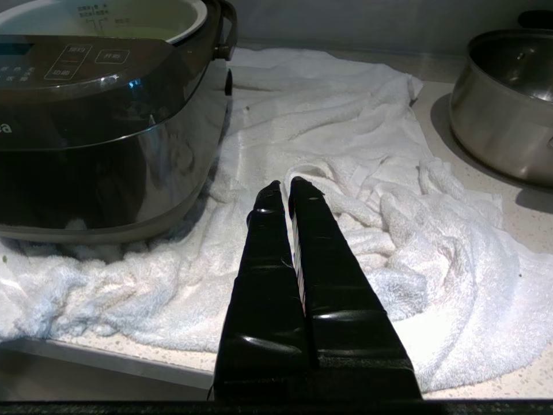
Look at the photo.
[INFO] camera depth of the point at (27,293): 0.330 m
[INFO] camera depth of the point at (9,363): 0.426 m
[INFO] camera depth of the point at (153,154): 0.284 m
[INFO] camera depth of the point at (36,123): 0.239 m
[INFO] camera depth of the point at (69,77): 0.238 m
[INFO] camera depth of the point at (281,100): 0.572 m
